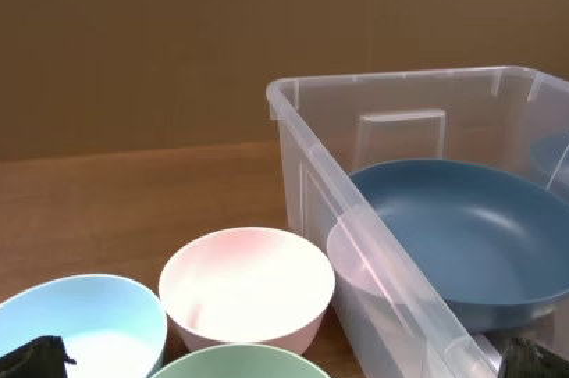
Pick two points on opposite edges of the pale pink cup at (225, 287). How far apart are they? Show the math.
Physical size ≈ 11.7 cm
Opposite edges: (159, 285), (332, 292)
Apparent size = √((332 - 159)² + (292 - 285)²) = 173 px
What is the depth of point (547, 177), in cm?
43.4
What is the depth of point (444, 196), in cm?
42.7
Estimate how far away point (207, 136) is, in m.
0.61
